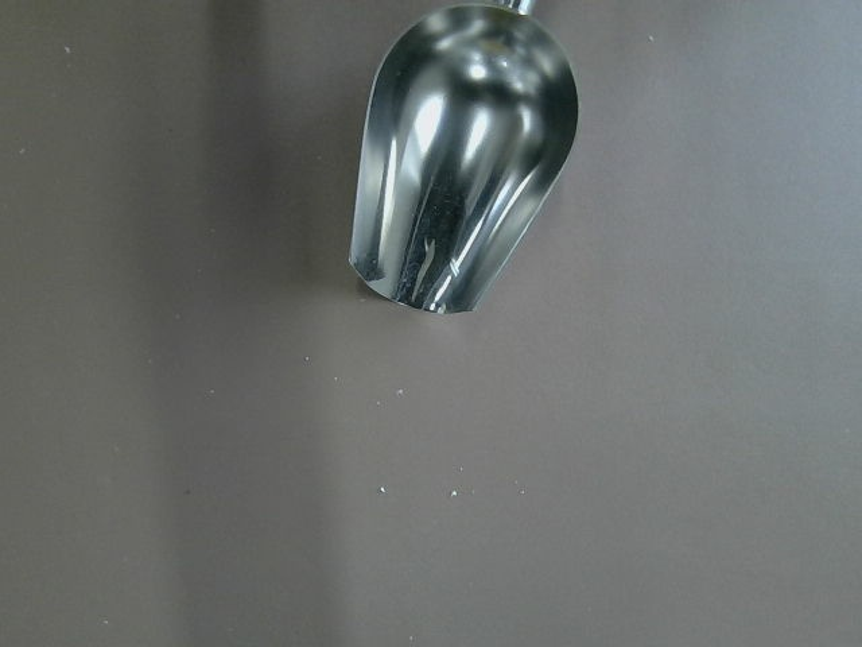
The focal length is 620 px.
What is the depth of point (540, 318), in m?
0.335
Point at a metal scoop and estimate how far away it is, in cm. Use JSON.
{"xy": [472, 121], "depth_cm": 29.7}
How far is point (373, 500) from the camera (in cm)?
34.2
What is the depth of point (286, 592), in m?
0.346
